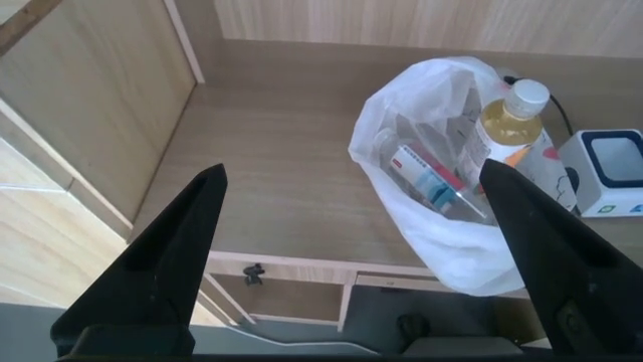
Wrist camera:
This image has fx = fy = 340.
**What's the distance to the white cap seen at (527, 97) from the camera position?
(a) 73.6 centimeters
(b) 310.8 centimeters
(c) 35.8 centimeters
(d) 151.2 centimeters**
c

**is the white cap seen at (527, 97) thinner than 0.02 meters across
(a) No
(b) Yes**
a

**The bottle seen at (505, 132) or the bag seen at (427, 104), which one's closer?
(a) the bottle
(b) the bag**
a

